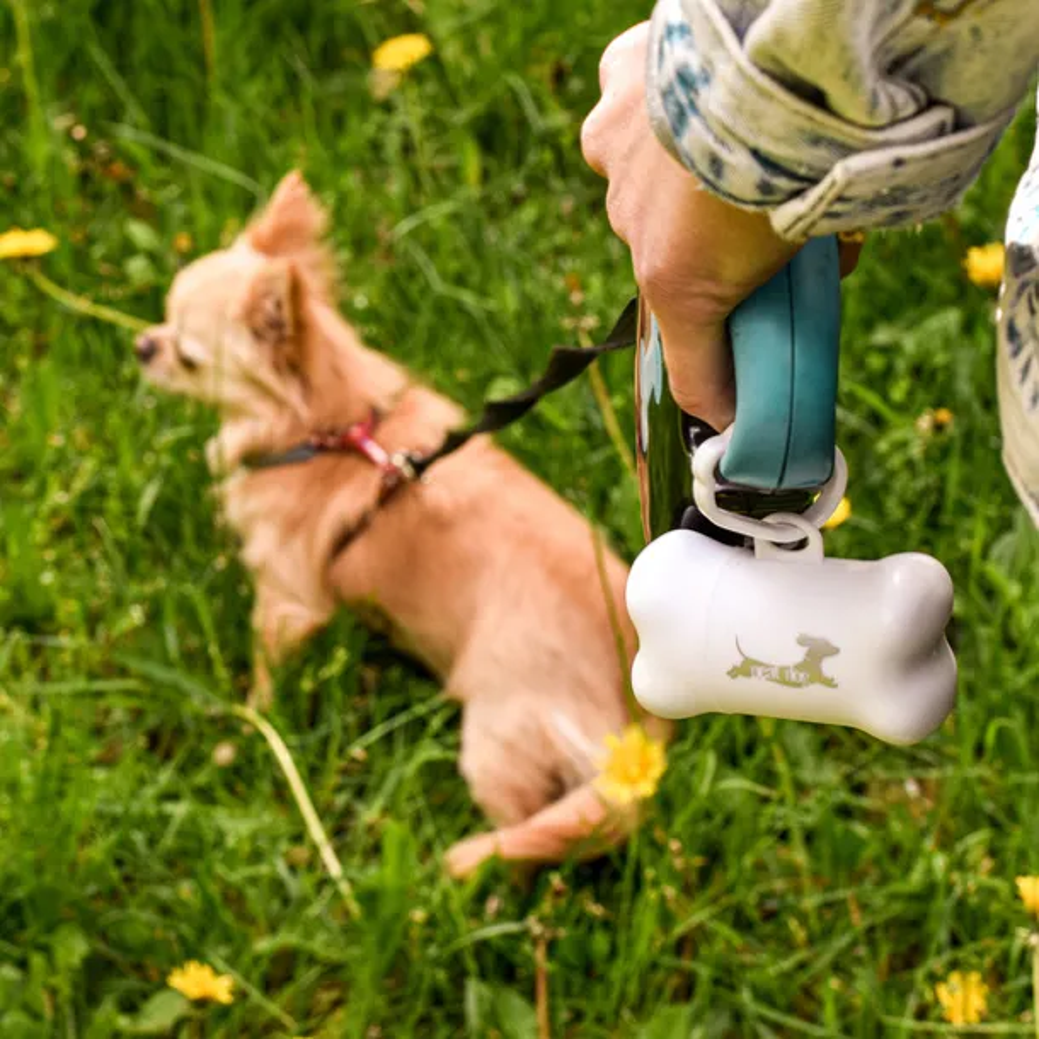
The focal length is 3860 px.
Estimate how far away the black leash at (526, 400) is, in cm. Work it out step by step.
Edges: (411, 467), (636, 318)
Physical span ≈ 8.1 cm
Span in pixels = sqrt((636 - 411)^2 + (467 - 318)^2) = 270 px
Distance from the camera = focal length * physical span / span in pixels = 3860 * 8.1 / 270 = 115.8 cm
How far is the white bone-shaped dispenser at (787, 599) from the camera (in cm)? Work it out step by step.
Edges: (626, 586), (953, 586)
Physical span ≈ 8.3 cm
Span in pixels = 953 - 626 = 327 px
Distance from the camera = focal length * physical span / span in pixels = 3860 * 8.3 / 327 = 98.0 cm
